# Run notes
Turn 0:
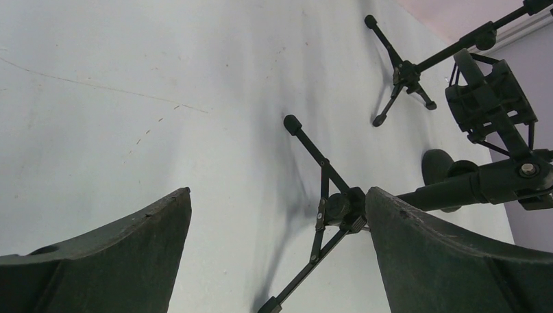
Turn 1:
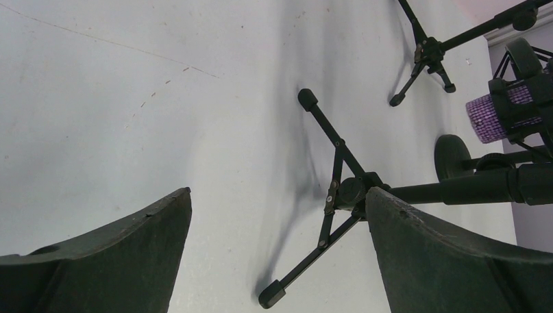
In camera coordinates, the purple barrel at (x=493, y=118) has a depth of 20.5 centimetres.
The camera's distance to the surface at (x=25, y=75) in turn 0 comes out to 19.8 centimetres.
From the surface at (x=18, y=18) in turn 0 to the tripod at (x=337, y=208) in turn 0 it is 27.5 centimetres.
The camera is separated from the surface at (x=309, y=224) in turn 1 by 27.9 centimetres.
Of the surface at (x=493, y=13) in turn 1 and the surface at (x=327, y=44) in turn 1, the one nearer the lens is the surface at (x=327, y=44) in turn 1.
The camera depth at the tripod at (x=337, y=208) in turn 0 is 25.6 centimetres.
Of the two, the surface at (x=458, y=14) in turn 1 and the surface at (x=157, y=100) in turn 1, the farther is the surface at (x=458, y=14) in turn 1.
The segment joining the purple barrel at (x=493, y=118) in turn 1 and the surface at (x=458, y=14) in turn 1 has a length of 58.3 centimetres.
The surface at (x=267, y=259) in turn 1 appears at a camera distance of 24.4 centimetres.
